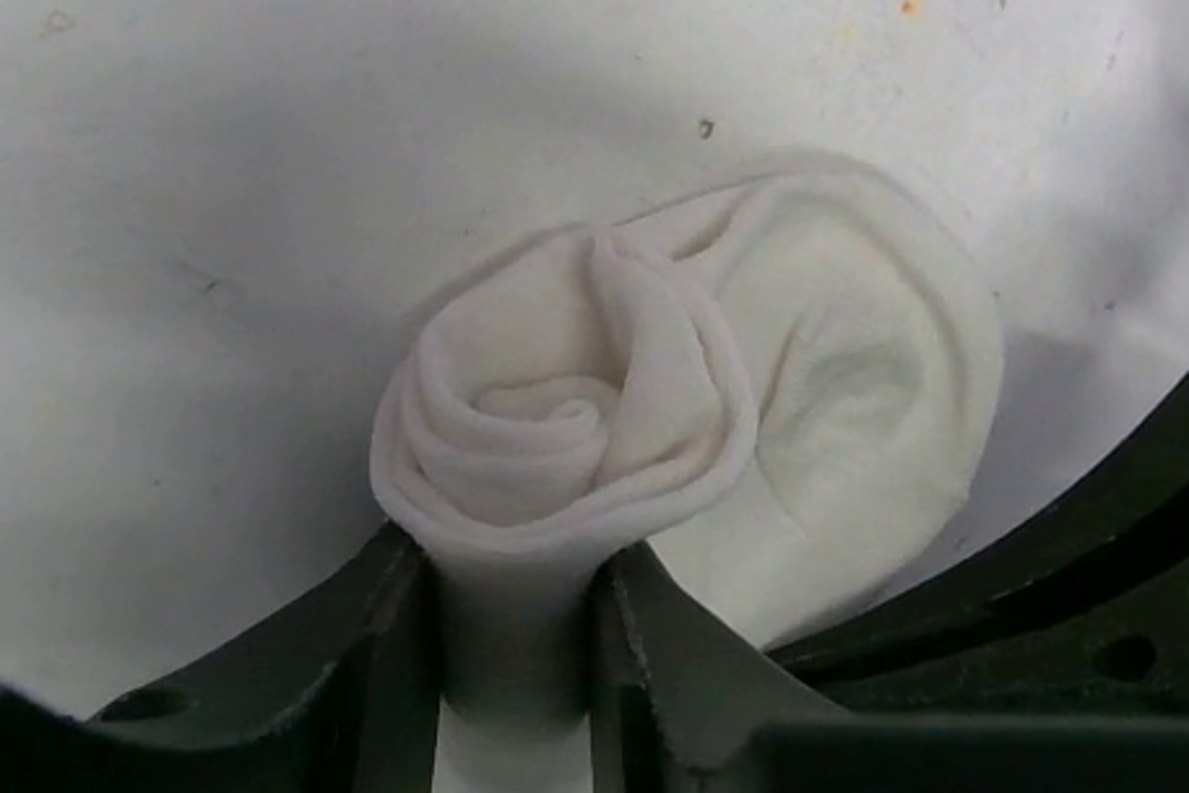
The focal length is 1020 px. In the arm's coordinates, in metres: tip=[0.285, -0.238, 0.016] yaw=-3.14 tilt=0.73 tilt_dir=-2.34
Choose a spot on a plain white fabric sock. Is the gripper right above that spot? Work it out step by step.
Plain white fabric sock: pixel (826, 367)
Where the gripper would land: (486, 494)
Offset right in the picture ≈ 0.059 m
Offset up in the picture ≈ 0.013 m
Picture right, in the arm's axes = (cos(yaw), sin(yaw)) = (cos(-3.14), sin(-3.14)) = (-1.000, -0.002)
Picture up, in the arm's axes = (-sin(yaw), cos(yaw)) = (0.002, -1.000)
Move = offset right × picture right + offset up × picture up = 0.059 × (-1.000, -0.002) + 0.013 × (0.002, -1.000) = (-0.059, -0.013) m
New position = tip + move = (0.285, -0.238) + (-0.059, -0.013) = (0.226, -0.251) m
Length of the move = √((-0.059)² + (-0.013)²) = 0.060 m
Lined up (within 0.02 m)? 0.060 ≥ 0.02, so no
